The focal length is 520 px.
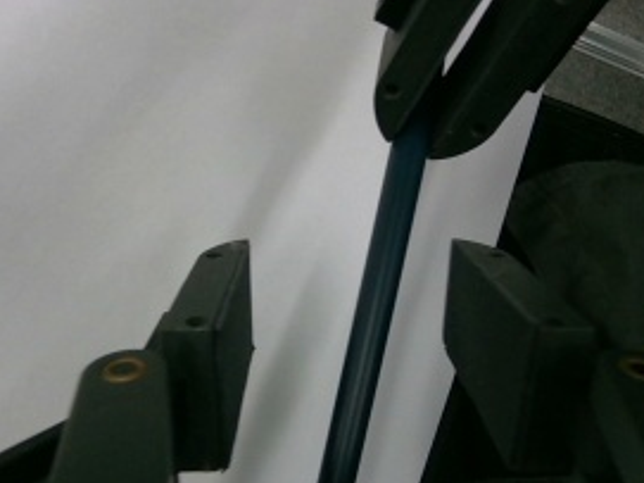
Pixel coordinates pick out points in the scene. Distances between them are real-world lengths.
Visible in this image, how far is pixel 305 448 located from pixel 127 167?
9.9 cm

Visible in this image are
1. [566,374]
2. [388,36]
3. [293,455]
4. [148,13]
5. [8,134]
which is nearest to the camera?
[566,374]

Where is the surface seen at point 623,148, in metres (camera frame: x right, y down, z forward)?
(0.178, -0.055, 0.308)

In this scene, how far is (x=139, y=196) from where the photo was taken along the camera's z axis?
157mm

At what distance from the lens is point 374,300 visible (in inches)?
3.50

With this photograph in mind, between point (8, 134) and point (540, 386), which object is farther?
point (8, 134)

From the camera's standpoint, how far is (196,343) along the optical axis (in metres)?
0.07

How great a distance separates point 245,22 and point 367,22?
4.6cm

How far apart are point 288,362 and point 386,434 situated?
0.109 ft

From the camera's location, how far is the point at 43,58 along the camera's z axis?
0.17 meters

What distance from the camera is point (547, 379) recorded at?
0.07 meters

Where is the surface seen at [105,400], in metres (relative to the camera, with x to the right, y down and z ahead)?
(-0.025, 0.019, 0.060)

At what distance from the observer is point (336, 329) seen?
5.93 inches

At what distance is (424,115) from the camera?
10.6 centimetres

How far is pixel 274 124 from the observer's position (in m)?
0.17

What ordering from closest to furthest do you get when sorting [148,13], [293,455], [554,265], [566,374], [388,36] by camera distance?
[566,374]
[388,36]
[293,455]
[148,13]
[554,265]

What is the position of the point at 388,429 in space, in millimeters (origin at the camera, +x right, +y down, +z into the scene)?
(18, 52, 143)

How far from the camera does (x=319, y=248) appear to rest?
0.523 feet

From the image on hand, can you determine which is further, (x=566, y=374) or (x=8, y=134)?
(x=8, y=134)

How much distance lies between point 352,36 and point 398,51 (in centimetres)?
10.7

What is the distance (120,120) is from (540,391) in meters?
0.15

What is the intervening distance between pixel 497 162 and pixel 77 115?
0.14 m

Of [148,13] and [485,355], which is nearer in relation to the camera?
[485,355]
